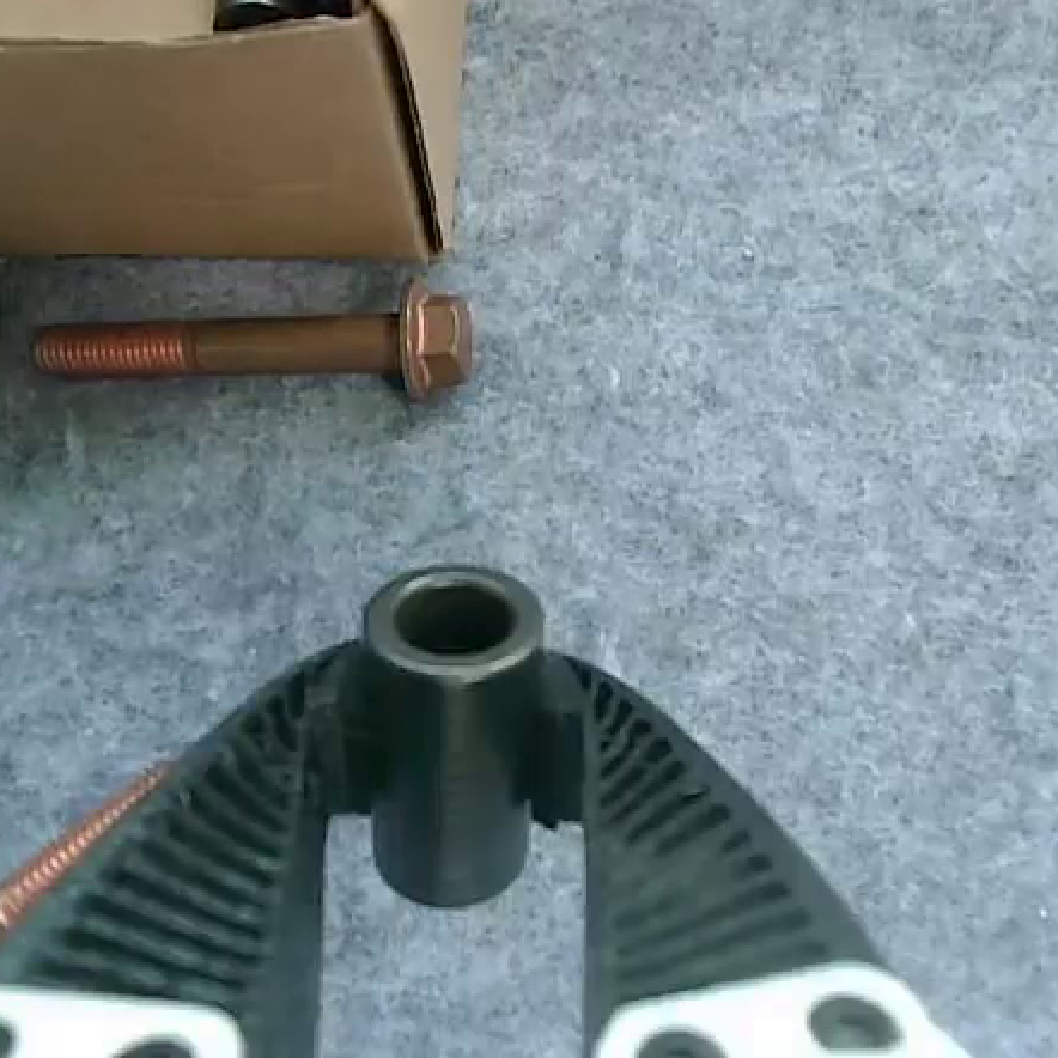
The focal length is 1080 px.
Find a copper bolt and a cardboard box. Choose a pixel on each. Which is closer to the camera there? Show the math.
Copper bolt: pixel (422, 341), depth ≈ 17.6 cm
Cardboard box: pixel (17, 82), depth ≈ 14.1 cm
Comparison: 14.1 < 17.6
Closer to the camera: cardboard box
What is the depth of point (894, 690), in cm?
17.2
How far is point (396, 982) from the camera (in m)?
0.16
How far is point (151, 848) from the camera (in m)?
0.09
